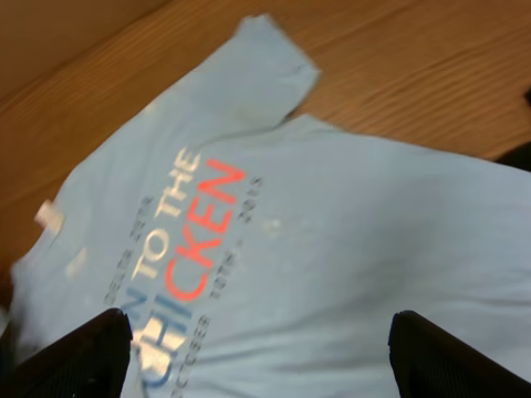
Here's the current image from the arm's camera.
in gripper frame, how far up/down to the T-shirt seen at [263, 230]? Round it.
16 centimeters down

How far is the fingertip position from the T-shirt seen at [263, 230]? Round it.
around 36 centimeters

